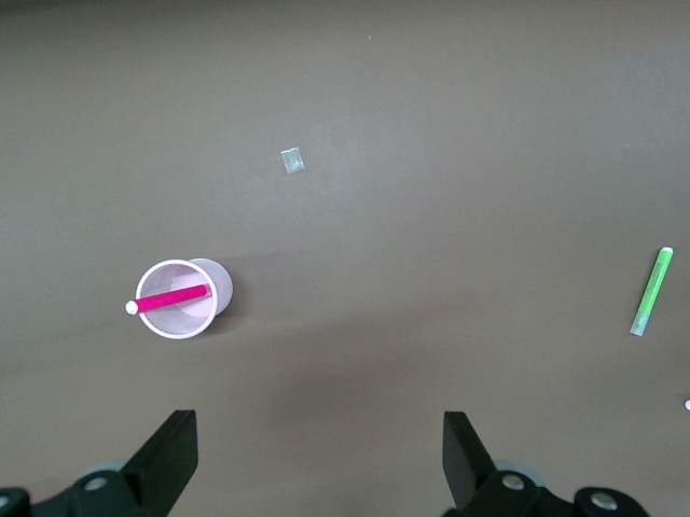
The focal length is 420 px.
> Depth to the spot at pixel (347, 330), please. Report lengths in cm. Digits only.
57.7
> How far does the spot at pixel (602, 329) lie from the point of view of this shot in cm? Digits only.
59.8
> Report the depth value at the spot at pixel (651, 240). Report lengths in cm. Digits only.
59.1
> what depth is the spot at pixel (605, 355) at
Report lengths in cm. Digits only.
60.1
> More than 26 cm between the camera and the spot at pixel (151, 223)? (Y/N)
Y.
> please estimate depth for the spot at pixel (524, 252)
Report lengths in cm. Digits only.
58.2
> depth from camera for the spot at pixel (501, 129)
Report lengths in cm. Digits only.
56.6
